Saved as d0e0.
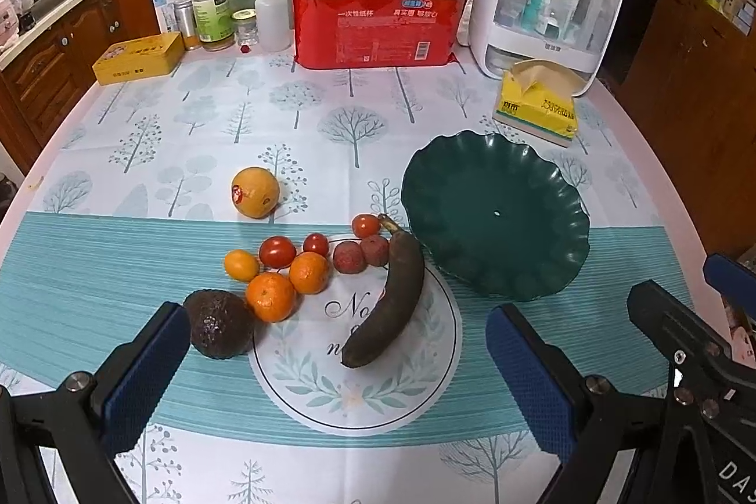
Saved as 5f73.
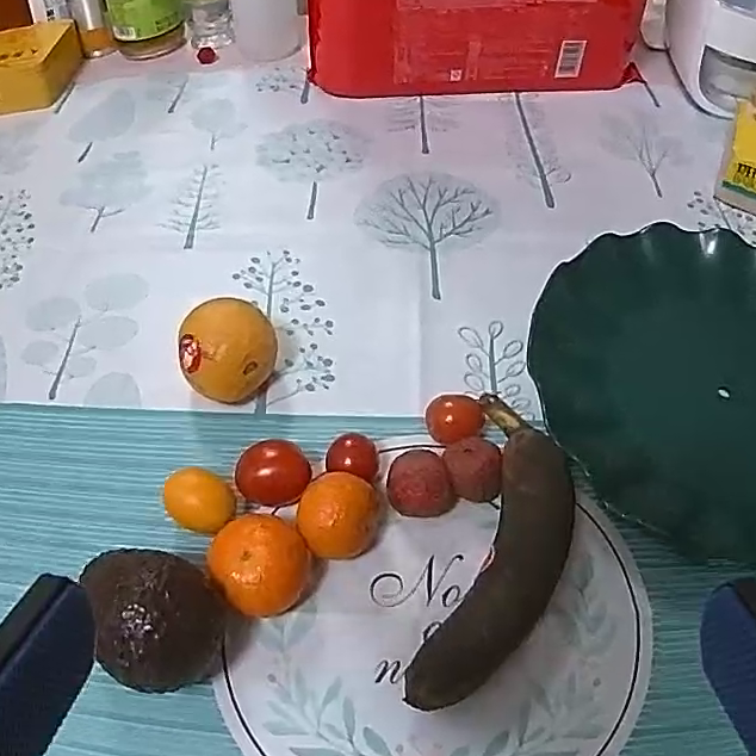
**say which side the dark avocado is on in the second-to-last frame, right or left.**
Left

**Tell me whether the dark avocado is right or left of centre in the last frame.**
Left

